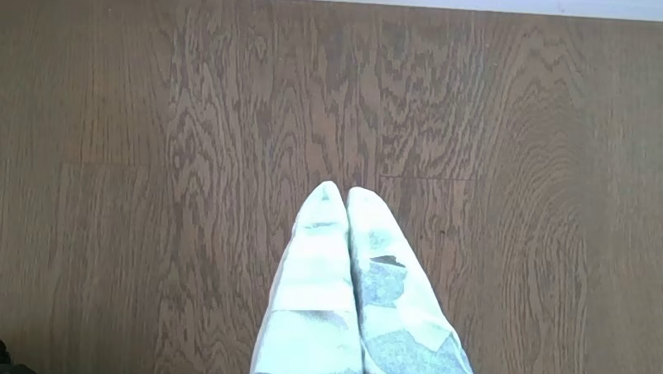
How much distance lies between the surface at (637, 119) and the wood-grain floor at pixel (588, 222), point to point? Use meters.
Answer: The distance is about 0.149 m.
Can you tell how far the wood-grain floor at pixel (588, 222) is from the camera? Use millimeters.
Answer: 683 mm or so.
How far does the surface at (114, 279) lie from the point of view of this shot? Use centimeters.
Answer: Roughly 61.6 cm.
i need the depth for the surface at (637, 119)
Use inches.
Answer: Around 28.0 in.
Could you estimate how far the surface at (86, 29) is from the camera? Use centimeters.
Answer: I'd say 66.3 cm.
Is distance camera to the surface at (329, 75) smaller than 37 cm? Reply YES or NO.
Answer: NO.
